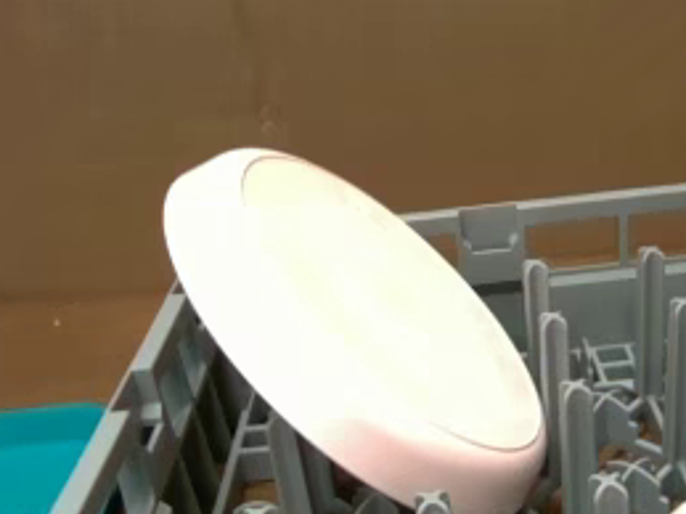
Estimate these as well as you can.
Which is farther from the spot the photo was taken from, the spot at (562, 359) or the spot at (56, 319)?
Answer:
The spot at (56, 319).
For the log: distance between the spot at (417, 422) and the spot at (623, 178)? A rough figure will do. Don't use digits.
Answer:
Thirty-eight centimetres.
What's the camera depth reading for the spot at (99, 3)? A rough figure will do. Don't use digits.
Answer:
Fifty-nine centimetres.
